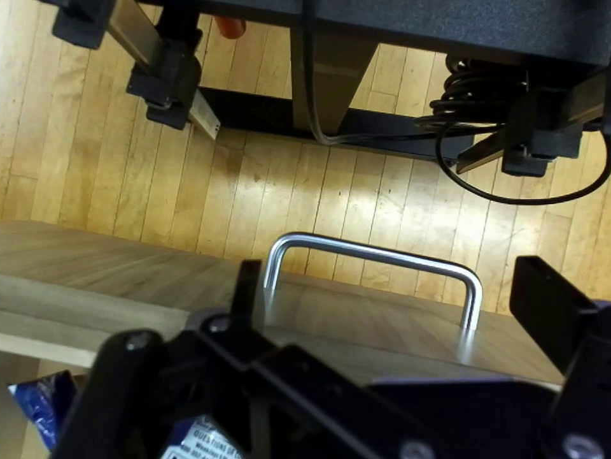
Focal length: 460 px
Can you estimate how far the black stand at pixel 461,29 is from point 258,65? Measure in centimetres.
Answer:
The vector from point 258,65 to the black stand at pixel 461,29 has a length of 79 centimetres.
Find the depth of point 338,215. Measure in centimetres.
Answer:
Along the camera's viewing axis, point 338,215 is 96 centimetres out.
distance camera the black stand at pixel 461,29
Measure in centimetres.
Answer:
The camera sees the black stand at pixel 461,29 at a depth of 19 centimetres.
